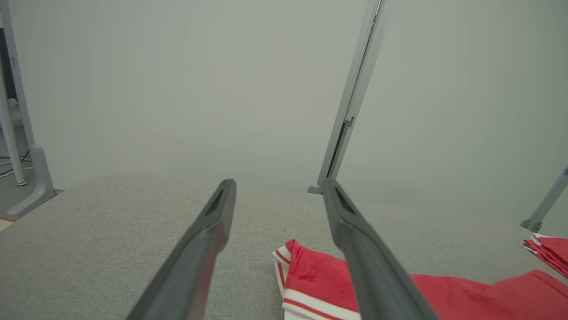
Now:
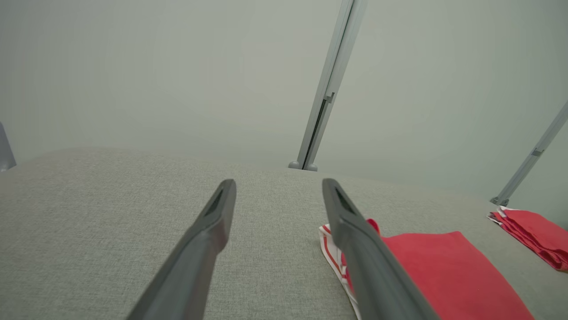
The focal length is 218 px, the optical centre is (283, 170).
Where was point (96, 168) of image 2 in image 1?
[135, 197]
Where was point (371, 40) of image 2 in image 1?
[389, 66]
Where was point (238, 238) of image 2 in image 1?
[270, 270]
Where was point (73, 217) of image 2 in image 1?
[117, 247]
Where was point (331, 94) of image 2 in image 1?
[350, 118]
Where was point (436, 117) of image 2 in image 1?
[459, 138]
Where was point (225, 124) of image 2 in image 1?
[248, 149]
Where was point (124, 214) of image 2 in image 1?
[163, 244]
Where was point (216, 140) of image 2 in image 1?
[238, 163]
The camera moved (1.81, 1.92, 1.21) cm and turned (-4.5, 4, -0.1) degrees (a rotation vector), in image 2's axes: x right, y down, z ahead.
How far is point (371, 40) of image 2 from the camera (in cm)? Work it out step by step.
In image 1: (389, 66)
Lens distortion: small
Without the rotation = (389, 66) rotated by (4.5, -4, 0.1) degrees = (375, 48)
Shift in y = 48 - 40 = 8 px, too small to triangulate
Depth by eye ≈ 63.7 cm
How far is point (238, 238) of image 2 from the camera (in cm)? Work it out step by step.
In image 1: (270, 270)
Lens distortion: small
Without the rotation = (270, 270) rotated by (4.5, -4, 0.1) degrees = (255, 250)
Shift in x = 255 - 238 = 17 px
Pixels from centre = 255 - 283 = -28 px
Depth = (focal length · move right - pixels from centre · move ahead) / shift = (218 · 1.81 - (-28) · 1.21) / 17 = (394.58 - (-33.88)) / 17 = 428.46 / 17 = 25.2 cm
